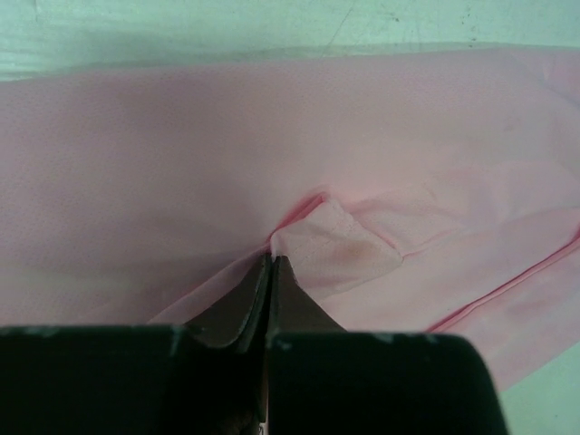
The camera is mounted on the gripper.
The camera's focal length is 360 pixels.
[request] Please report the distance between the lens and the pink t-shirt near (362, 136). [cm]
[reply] The pink t-shirt near (362, 136) sits about 15.3 cm away.
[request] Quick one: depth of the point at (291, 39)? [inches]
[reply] 5.2 in from the camera.
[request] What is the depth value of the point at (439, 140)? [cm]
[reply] Somewhere near 16.9 cm.
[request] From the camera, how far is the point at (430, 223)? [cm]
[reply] About 18.1 cm.
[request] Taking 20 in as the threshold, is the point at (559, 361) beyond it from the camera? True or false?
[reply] False.
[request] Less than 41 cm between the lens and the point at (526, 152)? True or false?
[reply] True.
